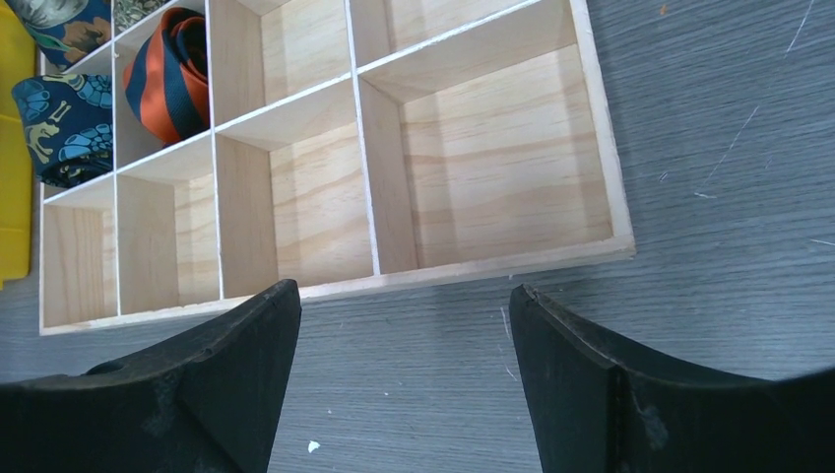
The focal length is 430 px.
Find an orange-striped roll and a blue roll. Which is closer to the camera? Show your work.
Orange-striped roll: at (166, 85), depth ≈ 27.7 cm
Blue roll: at (60, 128), depth ≈ 31.6 cm
Compare the depths: 27.7 < 31.6
Closer: orange-striped roll
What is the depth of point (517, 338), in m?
0.139
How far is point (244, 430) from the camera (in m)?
0.101
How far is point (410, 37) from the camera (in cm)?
26.0
